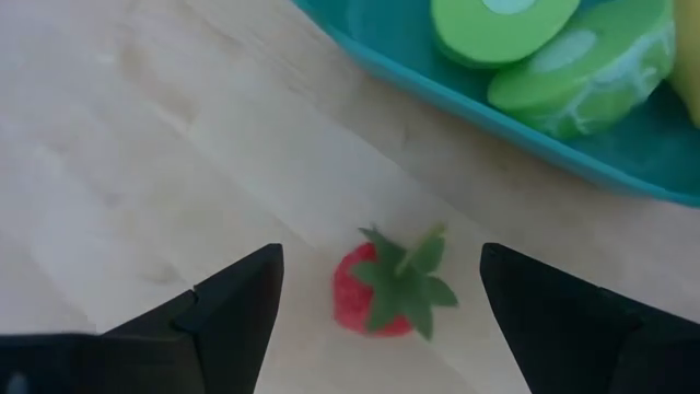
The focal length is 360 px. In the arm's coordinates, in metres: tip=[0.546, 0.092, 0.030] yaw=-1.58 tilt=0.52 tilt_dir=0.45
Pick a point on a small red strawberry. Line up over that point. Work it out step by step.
Small red strawberry: at (387, 290)
Going straight down, the gripper lands at: (385, 262)
Gap right in the picture ≈ 0.001 m
Gap up in the picture ≈ -0.008 m
Picture right, in the arm's axes = (cos(yaw), sin(yaw)) = (cos(-1.58), sin(-1.58)) = (-0.009, -1.000)
Picture up, in the arm's axes = (-sin(yaw), cos(yaw)) = (1.000, -0.009)
Move = gap right × picture right + gap up × picture up = 0.001 × (-0.009, -1.000) + (-0.008) × (1.000, -0.009) = (-0.008, -0.001) m
New position = tip + move = (0.546, 0.092) + (-0.008, -0.001) = (0.538, 0.091) m
Length of the move = √((-0.008)² + (-0.001)²) = 0.008 m
Lined up before the move (within 0.02 m)? 0.008 < 0.02, so yes
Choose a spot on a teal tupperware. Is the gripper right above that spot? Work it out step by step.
Teal tupperware: at (638, 159)
Going straight down, the gripper lands at: (385, 262)
Gap right in the picture ≈ 0.081 m
Gap up in the picture ≈ 0.033 m
Picture right, in the arm's axes = (cos(yaw), sin(yaw)) = (cos(-1.58), sin(-1.58)) = (-0.009, -1.000)
Picture up, in the arm's axes = (-sin(yaw), cos(yaw)) = (1.000, -0.009)
Move = gap right × picture right + gap up × picture up = 0.081 × (-0.009, -1.000) + 0.033 × (1.000, -0.009) = (0.032, -0.081) m
New position = tip + move = (0.546, 0.092) + (0.032, -0.081) = (0.578, 0.011) m
Length of the move = √(0.032² + (-0.081)²) = 0.087 m
Lined up (within 0.02 m)? 0.087 ≥ 0.02, so no
